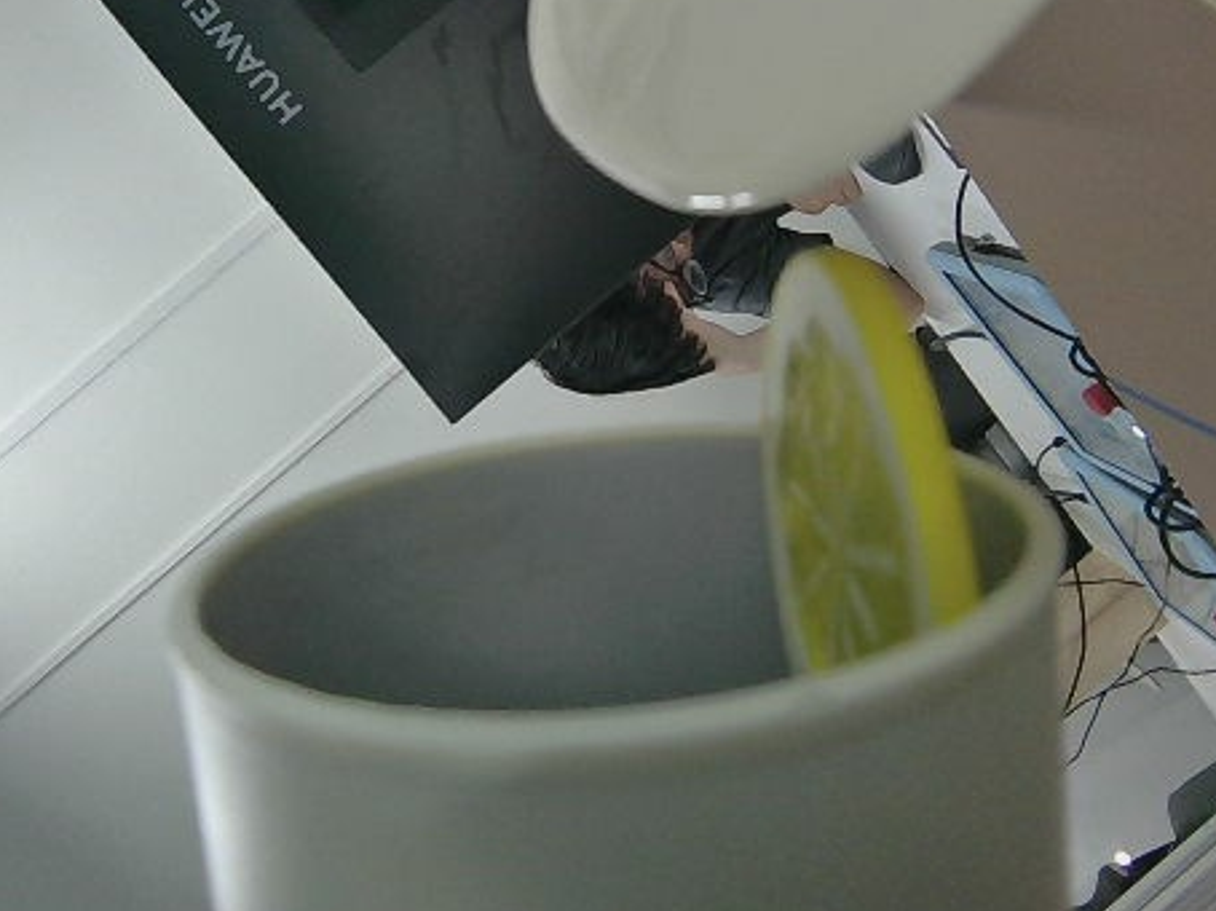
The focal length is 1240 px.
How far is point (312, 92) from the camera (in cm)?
79.1
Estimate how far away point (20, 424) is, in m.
2.576
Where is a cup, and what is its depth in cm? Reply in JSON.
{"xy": [494, 695], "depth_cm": 15.1}
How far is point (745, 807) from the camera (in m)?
0.084
